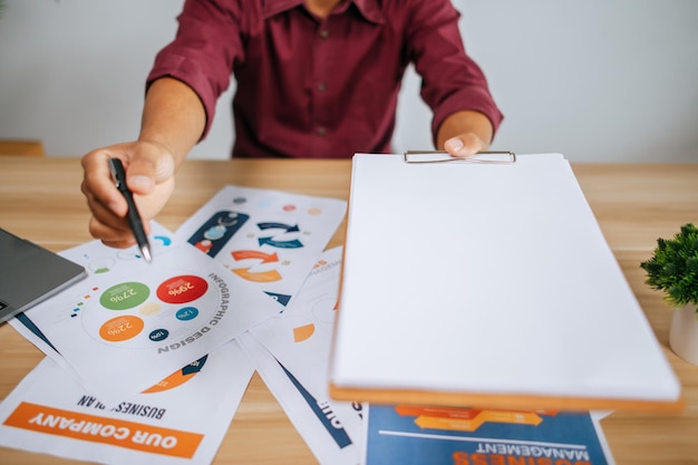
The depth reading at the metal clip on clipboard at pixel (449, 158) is 65.2 cm.
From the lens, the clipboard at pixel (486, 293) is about 46.7 cm away.
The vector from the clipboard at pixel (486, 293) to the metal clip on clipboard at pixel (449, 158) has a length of 21.9 cm.
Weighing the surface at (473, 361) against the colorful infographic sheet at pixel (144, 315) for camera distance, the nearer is the surface at (473, 361).
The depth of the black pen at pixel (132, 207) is 55.5 cm.
